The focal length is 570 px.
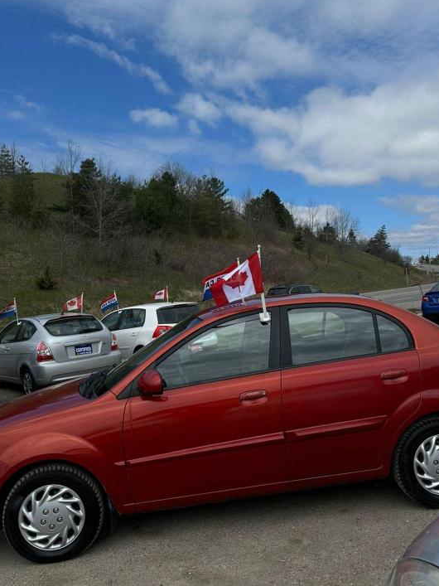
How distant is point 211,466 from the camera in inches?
153

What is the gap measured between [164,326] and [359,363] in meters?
8.08

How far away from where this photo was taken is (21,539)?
12.4ft

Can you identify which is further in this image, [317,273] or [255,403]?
[317,273]

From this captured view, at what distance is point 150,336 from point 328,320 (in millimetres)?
7988

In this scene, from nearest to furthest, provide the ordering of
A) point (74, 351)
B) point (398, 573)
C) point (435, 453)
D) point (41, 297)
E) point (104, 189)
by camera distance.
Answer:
point (398, 573)
point (435, 453)
point (74, 351)
point (41, 297)
point (104, 189)

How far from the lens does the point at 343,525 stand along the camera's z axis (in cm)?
400

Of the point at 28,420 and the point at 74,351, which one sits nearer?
the point at 28,420

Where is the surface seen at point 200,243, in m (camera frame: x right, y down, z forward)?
(-2.21, -5.68, 64.22)

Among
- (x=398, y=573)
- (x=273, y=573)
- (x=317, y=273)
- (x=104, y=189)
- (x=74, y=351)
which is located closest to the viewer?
(x=398, y=573)

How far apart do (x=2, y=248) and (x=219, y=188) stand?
3718 cm

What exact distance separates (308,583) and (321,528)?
0.73m

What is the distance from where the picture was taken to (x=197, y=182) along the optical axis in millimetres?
70159

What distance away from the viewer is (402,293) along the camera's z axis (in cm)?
4700

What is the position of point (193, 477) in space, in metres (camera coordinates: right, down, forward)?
(-0.17, 1.23, 3.88)

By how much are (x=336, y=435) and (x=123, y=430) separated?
4.79 ft

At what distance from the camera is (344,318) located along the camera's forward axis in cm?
429

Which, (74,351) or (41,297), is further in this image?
(41,297)

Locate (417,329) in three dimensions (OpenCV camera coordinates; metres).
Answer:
(1.51, 0.28, 4.29)

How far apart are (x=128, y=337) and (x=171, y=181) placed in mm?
55018

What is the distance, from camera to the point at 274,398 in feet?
12.9

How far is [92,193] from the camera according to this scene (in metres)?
49.5

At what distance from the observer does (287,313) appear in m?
4.24
